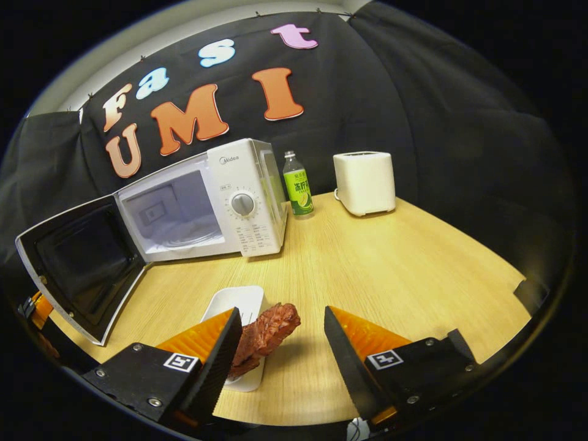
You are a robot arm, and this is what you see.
depth at pixel <315, 159>	74.2cm.
d(pixel <418, 309>, pixel <147, 196>)	58.6cm.
Euclidean the green bottle seen at <297, 184>–pixel <220, 359>	48.3cm.
the table seen at <388, 269> distance to camera	26.7cm.
camera range to the white toaster	41.9cm.
nearer to lens (pixel <346, 283> / the microwave oven seen at <229, 199>)	Pixel <346, 283>.
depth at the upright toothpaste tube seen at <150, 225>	No upright toothpaste tube in view.
